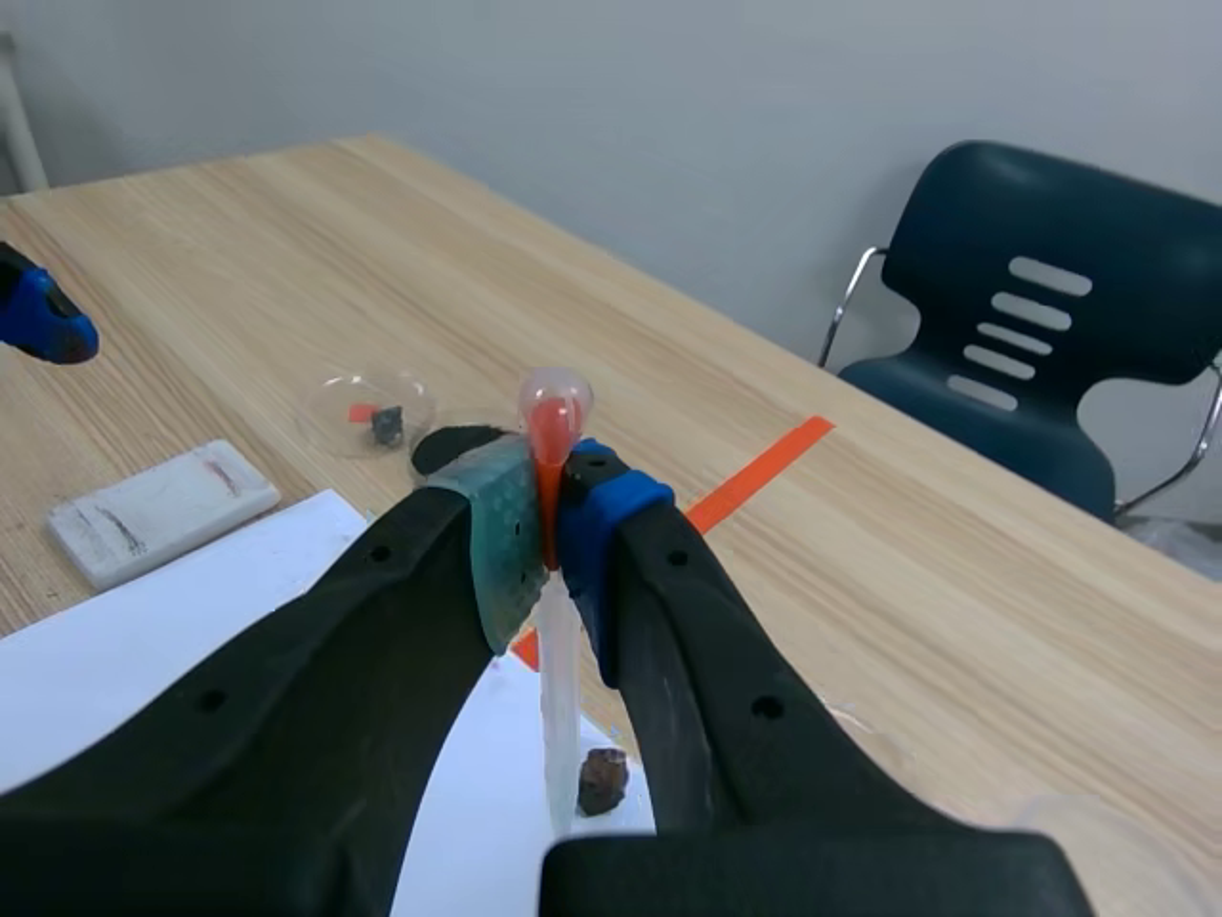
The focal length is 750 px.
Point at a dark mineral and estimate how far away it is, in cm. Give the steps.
Position in the image: (604, 780)
Edges: (604, 749), (604, 812)
Span in the image = 812 - 749 = 63 px
Actual span ≈ 2.7 cm
Depth = focal length · actual span / span in the image = 750 · 2.7 / 63 = 32.1 cm
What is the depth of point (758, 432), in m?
0.57
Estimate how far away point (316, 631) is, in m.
0.07
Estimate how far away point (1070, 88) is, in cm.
93.3
